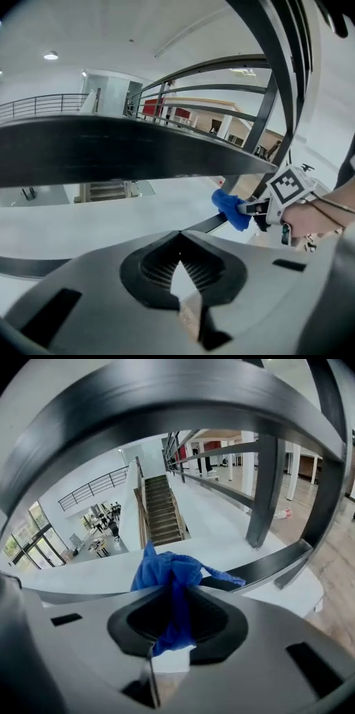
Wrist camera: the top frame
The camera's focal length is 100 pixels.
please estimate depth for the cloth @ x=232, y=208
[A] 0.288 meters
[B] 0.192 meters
[A] 0.288 meters

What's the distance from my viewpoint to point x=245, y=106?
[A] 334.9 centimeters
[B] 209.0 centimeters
[A] 334.9 centimeters

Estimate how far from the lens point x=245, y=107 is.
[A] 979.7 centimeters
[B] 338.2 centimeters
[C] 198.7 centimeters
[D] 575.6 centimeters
[B] 338.2 centimeters

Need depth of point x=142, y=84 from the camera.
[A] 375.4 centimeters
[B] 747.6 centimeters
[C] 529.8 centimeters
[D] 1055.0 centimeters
[C] 529.8 centimeters

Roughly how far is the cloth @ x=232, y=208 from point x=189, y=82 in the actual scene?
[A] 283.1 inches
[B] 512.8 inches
[A] 283.1 inches

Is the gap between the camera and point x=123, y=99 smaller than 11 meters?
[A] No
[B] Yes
[B] Yes

